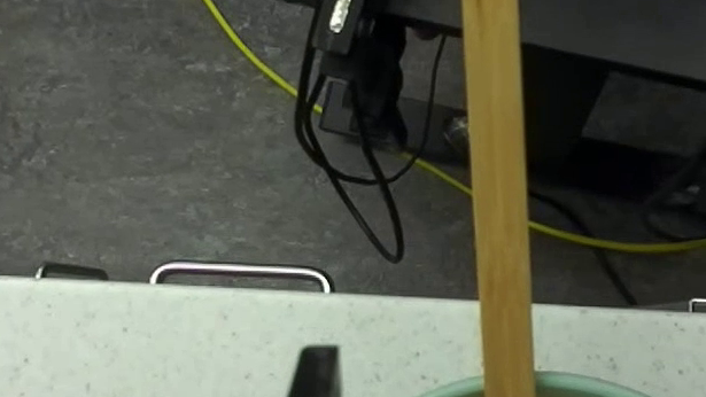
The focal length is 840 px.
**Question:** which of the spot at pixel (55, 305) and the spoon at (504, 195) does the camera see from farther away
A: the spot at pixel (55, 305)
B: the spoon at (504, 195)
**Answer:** A: the spot at pixel (55, 305)

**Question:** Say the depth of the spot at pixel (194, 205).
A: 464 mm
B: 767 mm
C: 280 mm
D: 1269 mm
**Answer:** D: 1269 mm

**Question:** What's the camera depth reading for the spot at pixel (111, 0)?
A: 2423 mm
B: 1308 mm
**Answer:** B: 1308 mm

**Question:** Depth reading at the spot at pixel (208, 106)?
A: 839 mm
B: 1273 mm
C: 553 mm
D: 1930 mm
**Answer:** B: 1273 mm

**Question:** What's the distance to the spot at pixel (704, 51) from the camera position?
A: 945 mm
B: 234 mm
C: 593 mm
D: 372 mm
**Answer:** D: 372 mm

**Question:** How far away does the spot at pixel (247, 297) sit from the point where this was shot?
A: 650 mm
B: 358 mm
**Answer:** B: 358 mm

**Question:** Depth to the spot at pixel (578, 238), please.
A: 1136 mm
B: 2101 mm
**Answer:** A: 1136 mm

